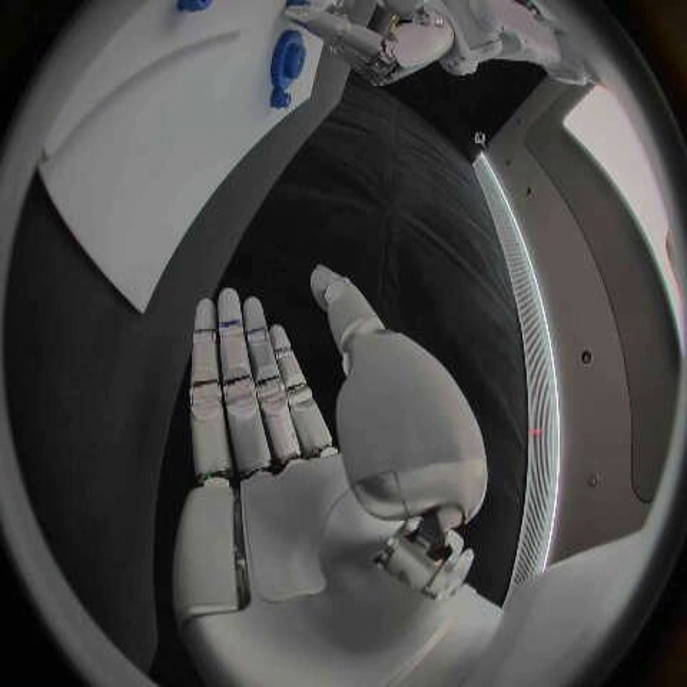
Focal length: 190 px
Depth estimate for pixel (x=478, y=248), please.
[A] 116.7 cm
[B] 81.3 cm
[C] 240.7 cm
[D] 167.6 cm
A
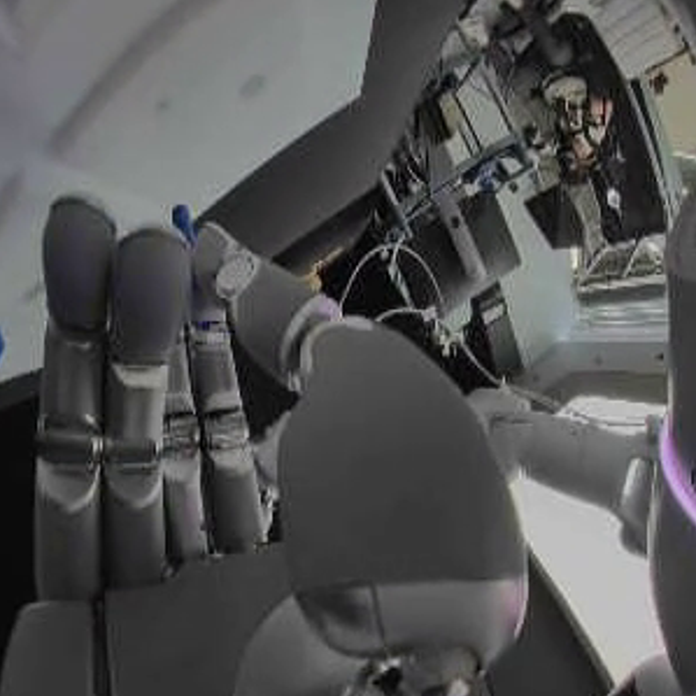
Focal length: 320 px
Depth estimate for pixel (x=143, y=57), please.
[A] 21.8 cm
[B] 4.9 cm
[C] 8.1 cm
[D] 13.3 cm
C
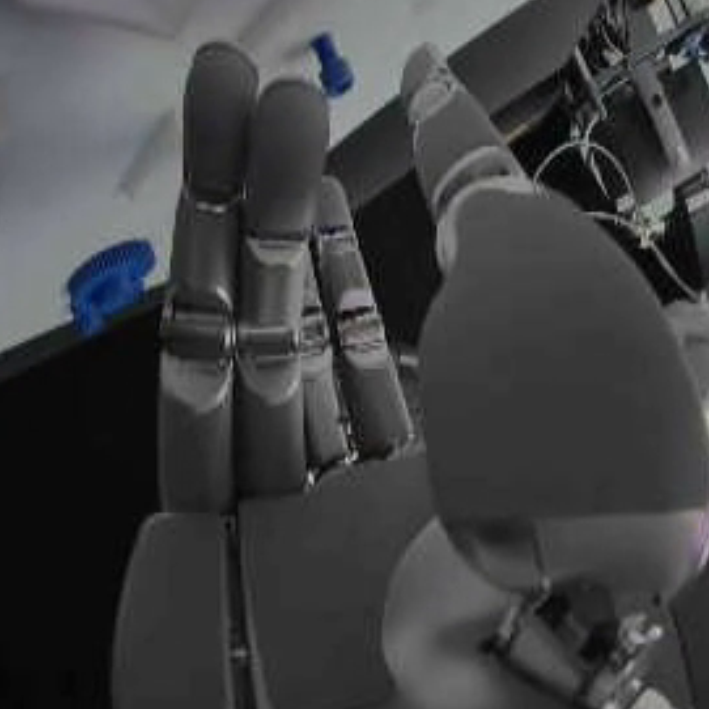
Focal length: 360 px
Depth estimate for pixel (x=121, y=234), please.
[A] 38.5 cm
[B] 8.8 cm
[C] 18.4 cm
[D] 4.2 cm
C
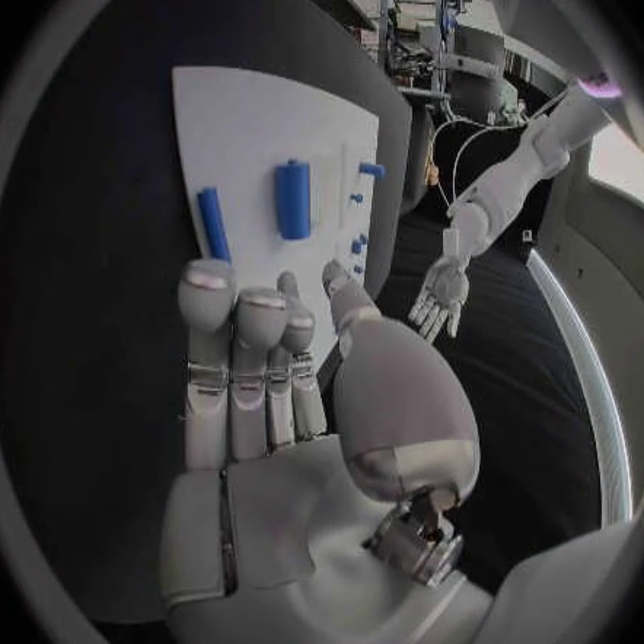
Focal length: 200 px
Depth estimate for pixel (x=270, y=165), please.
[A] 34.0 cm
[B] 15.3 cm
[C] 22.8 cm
B
